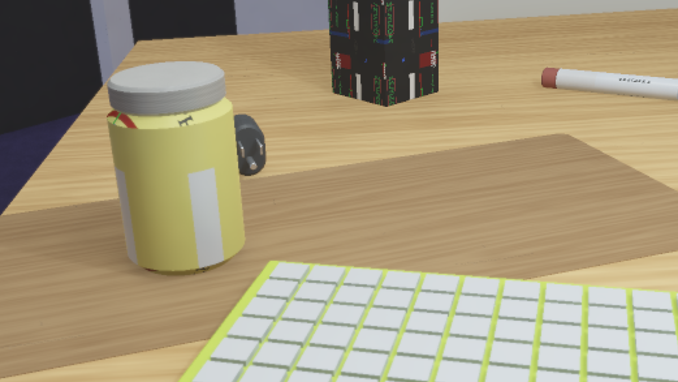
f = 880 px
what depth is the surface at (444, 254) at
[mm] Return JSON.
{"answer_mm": 490}

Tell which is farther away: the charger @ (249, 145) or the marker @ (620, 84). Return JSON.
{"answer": "marker"}

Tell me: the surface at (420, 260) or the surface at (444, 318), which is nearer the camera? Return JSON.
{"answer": "surface at (444, 318)"}

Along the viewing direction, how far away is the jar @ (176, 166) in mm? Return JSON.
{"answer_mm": 452}

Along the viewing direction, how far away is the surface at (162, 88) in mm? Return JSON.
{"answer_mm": 441}

